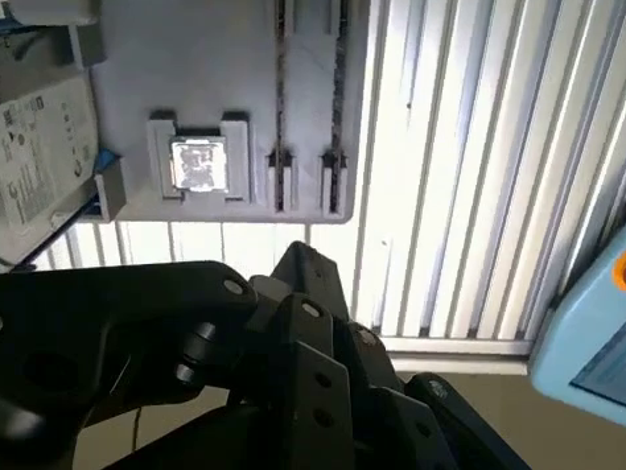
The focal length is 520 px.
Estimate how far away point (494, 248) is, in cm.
39.2
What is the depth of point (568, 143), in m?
0.347
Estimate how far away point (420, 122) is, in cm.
34.3
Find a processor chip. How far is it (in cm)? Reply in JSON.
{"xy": [200, 159], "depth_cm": 33.9}
